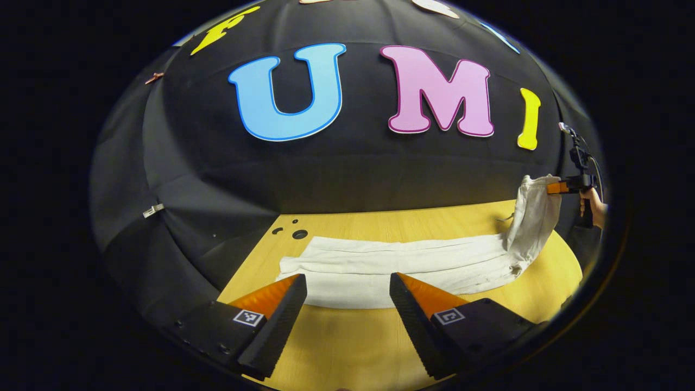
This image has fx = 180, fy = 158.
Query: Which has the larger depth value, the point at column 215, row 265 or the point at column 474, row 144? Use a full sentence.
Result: Between the point at column 215, row 265 and the point at column 474, row 144, the object deeper in the scene is the point at column 215, row 265.
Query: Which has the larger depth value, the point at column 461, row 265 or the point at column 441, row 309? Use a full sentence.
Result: Between the point at column 461, row 265 and the point at column 441, row 309, the object deeper in the scene is the point at column 461, row 265.
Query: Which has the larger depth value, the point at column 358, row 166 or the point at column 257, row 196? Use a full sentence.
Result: Between the point at column 358, row 166 and the point at column 257, row 196, the object deeper in the scene is the point at column 257, row 196.
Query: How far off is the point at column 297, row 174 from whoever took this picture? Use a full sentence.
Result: Relative to the camera, the point at column 297, row 174 sits at a depth of 0.524 m.
